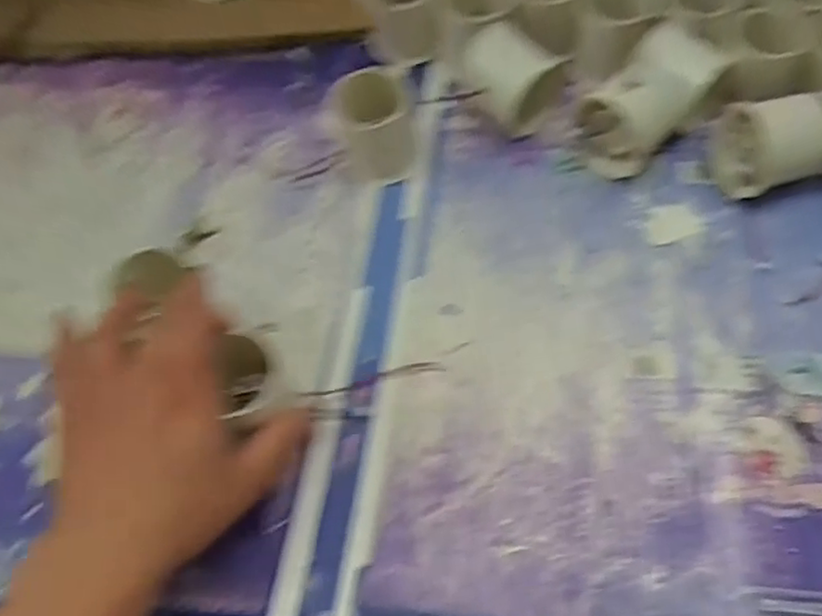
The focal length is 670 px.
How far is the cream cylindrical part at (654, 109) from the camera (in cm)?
44.6
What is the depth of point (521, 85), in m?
0.432
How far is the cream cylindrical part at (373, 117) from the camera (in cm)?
44.4
